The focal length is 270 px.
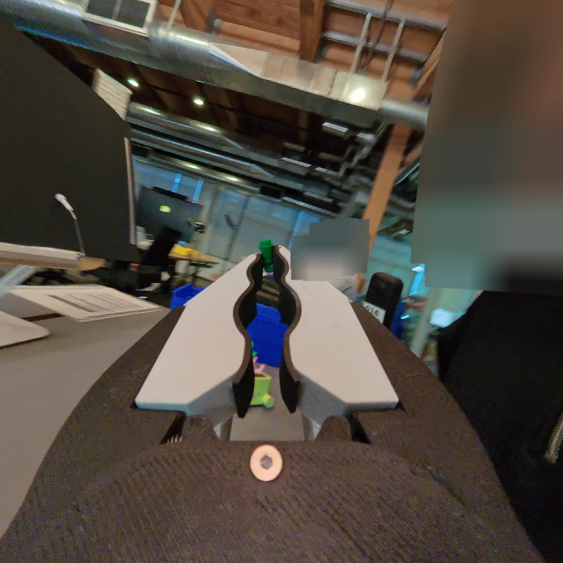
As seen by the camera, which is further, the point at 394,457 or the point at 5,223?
the point at 5,223

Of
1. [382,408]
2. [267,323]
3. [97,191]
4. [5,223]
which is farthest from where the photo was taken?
[267,323]

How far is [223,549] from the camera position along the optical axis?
0.132ft

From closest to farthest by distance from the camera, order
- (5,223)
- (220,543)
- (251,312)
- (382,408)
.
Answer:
1. (220,543)
2. (382,408)
3. (251,312)
4. (5,223)

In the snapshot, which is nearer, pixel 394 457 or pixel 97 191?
pixel 394 457

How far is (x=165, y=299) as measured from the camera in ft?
12.26

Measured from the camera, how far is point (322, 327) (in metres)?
0.09

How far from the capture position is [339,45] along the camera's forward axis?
2.90m

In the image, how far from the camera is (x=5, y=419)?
244 millimetres

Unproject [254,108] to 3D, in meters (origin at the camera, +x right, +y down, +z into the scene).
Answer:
(-0.440, -2.762, 4.273)

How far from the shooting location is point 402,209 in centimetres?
424.1

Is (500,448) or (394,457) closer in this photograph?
(394,457)

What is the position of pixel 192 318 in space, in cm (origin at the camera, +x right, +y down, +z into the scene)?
(-3.0, 1.2, 8.8)

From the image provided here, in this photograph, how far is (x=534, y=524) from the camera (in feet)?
0.73

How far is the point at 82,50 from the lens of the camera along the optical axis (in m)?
3.94

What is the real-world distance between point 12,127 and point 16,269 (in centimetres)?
19.0

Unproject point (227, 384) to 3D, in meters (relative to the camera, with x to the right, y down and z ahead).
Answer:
(-0.014, 0.026, 0.068)

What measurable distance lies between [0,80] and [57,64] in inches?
4.23

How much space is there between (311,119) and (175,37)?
2094mm

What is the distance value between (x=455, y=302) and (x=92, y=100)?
5.57 m

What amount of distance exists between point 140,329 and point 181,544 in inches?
24.22

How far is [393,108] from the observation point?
253.5cm

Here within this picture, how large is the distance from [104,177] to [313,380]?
1.803 feet
